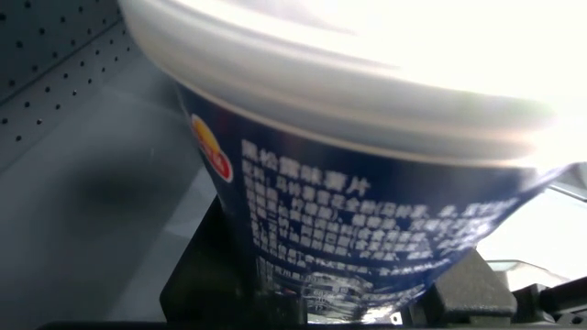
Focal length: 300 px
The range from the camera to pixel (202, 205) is 293 mm.
